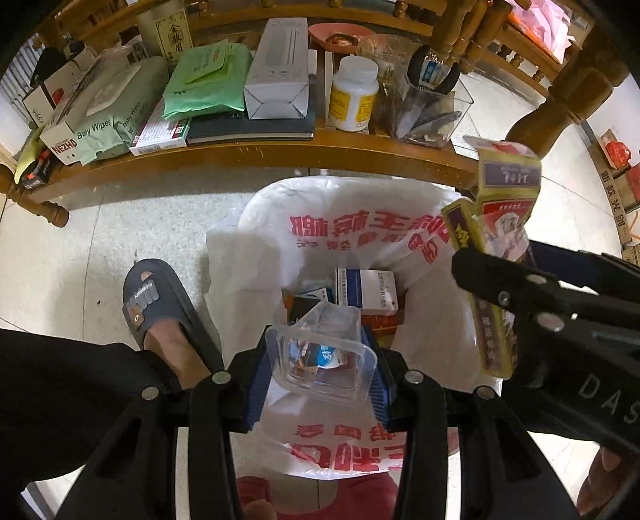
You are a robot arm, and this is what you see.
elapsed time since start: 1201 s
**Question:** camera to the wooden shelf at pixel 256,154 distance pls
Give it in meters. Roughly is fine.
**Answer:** 0.26

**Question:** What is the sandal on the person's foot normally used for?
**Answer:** Protecting the foot while walking

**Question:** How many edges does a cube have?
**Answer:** A cube has twelve edges.

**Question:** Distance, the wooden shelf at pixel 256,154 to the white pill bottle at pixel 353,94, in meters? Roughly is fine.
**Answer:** 0.13

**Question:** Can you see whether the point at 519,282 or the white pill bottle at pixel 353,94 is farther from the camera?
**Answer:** white pill bottle at pixel 353,94

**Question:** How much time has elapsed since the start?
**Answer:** 1201 seconds

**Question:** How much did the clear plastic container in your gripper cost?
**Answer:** I can't tell its price from the photo.

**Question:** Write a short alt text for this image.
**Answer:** Gripper holding a clear plastic container over a lined bin

